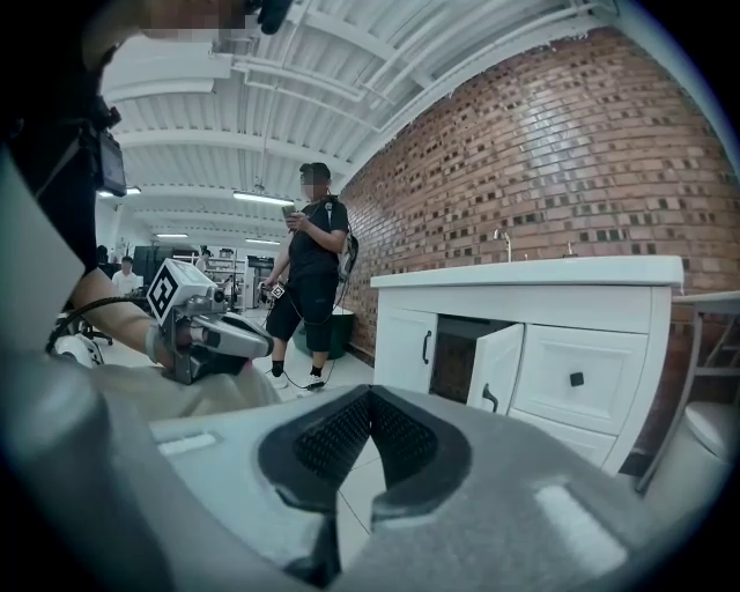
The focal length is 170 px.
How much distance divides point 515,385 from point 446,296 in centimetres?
32.7

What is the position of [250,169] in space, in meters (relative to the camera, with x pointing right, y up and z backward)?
(-2.239, 2.329, -2.408)

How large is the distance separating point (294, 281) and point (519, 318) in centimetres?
113.4

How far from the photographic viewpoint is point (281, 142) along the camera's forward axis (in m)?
1.971

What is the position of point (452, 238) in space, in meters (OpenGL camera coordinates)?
(0.508, 0.361, -1.018)

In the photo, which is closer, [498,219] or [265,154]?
[498,219]

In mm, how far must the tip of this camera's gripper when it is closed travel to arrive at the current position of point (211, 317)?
220

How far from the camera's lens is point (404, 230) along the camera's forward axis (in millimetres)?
1396

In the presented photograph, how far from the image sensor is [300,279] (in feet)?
3.441

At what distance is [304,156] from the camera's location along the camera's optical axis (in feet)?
7.244

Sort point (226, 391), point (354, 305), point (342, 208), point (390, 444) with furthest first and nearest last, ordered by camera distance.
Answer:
point (354, 305)
point (342, 208)
point (226, 391)
point (390, 444)

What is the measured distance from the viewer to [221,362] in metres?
0.194

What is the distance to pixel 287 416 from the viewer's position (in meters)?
0.059

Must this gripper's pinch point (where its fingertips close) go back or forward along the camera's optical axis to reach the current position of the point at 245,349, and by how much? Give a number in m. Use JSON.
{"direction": "forward", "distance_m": 0.069}

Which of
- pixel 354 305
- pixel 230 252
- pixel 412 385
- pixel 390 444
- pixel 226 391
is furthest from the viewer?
pixel 230 252

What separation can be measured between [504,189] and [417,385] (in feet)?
3.546

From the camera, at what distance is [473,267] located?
433mm

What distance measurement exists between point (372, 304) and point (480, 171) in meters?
1.395

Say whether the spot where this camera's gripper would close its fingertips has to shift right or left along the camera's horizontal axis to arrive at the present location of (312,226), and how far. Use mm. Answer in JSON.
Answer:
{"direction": "left", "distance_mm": 344}

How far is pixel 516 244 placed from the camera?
27.73 inches

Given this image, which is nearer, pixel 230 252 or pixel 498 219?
pixel 498 219

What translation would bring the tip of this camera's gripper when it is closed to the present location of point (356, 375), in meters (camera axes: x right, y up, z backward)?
(-0.131, -0.656, -1.372)

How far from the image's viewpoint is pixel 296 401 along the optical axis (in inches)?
2.96

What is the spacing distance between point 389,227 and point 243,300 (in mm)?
4712

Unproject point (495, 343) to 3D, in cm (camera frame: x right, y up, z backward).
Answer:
(17.4, -6.8, -21.3)

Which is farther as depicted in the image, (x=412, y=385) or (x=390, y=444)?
(x=412, y=385)

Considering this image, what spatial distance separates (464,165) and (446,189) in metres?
0.196
